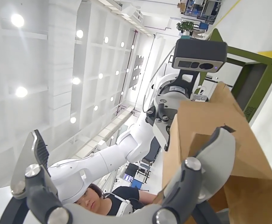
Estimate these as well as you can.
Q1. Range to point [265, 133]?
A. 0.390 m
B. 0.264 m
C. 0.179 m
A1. A.

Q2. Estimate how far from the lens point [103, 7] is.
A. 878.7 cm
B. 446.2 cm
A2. B.

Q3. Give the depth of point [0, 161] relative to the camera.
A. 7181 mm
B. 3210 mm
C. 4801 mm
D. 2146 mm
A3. B.

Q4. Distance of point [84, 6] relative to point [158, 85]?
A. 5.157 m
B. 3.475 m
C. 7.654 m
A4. A.

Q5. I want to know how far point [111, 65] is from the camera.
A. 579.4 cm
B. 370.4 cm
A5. A.

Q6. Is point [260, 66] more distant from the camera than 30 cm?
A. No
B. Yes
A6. B.

